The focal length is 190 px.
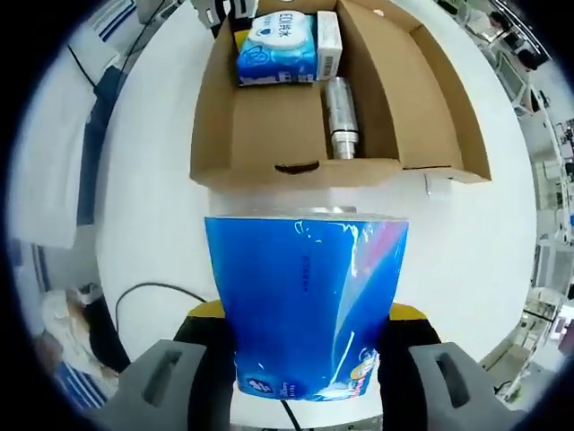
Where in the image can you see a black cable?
(149, 284)

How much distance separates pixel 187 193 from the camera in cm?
20.1

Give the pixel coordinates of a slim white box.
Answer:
(329,36)

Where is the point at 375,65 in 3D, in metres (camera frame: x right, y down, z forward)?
(0.069, -0.138, 0.118)

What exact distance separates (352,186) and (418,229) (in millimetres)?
107

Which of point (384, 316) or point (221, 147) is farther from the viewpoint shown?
point (221, 147)

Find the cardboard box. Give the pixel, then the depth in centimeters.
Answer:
[269, 135], 19.8 centimeters

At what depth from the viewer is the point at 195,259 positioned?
200mm

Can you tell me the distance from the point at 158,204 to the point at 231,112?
151mm

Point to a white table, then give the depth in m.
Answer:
(152, 224), 0.198 m

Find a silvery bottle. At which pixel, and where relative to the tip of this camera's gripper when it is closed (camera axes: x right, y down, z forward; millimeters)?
[340, 117], offset (33, -163, 49)

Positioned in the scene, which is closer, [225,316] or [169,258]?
[225,316]

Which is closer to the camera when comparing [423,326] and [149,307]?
[423,326]

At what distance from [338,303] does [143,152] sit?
0.311 meters

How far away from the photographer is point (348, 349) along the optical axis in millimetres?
72

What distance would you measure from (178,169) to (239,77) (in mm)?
136

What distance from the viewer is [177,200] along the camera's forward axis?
0.200 metres

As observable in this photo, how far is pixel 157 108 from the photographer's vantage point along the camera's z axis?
0.656 feet

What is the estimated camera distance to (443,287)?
0.678ft

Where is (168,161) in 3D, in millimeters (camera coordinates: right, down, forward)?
(-174, -77, 200)

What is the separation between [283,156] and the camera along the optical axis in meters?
0.198

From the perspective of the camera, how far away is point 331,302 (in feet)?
0.240
